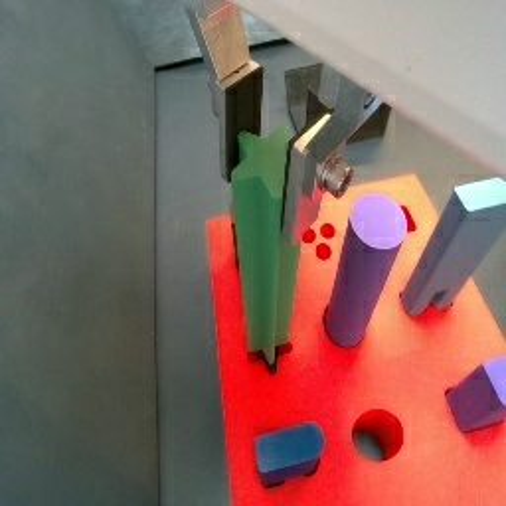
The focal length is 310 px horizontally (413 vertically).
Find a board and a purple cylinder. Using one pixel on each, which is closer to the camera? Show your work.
Board: at (406, 390), depth: about 23.5 cm
Purple cylinder: at (358, 271), depth: about 19.1 cm
Compare the depths: 19.1 < 23.5
Answer: purple cylinder
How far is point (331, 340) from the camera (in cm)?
25.7
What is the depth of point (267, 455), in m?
0.17
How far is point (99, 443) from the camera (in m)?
0.24
